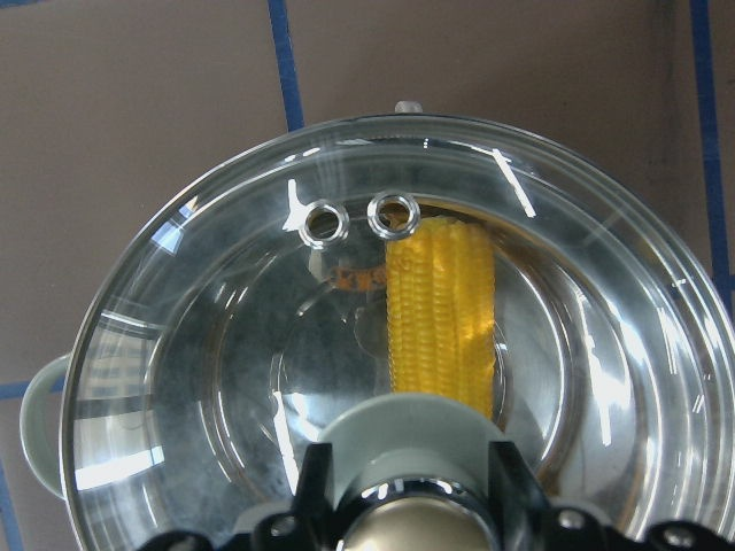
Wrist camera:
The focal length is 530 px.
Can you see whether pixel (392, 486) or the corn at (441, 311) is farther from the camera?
the corn at (441, 311)
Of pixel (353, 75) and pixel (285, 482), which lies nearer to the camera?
pixel (285, 482)
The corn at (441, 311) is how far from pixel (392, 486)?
106 mm
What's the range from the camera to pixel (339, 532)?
135 mm
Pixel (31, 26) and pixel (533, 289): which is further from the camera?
pixel (31, 26)
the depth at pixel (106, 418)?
198 mm
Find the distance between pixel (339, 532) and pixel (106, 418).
112 mm
